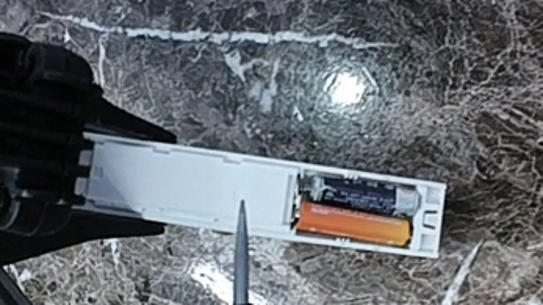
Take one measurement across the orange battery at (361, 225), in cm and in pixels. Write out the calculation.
Physical size ~ 4.3 cm
Edges: (299, 215), (411, 233)
Size in pixels = sqrt((411 - 299)**2 + (233 - 215)**2) = 113 px
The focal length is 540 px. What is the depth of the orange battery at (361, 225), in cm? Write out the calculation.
Distance = focal length * physical size / size in pixels = 540 * 4.3 / 113 = 20.5 cm
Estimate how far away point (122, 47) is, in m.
0.329
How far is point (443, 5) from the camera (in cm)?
22.4
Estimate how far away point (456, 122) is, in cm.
21.6
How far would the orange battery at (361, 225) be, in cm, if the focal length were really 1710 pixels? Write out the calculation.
Distance = focal length * physical size / size in pixels = 1710 * 4.3 / 113 = 65.1 cm
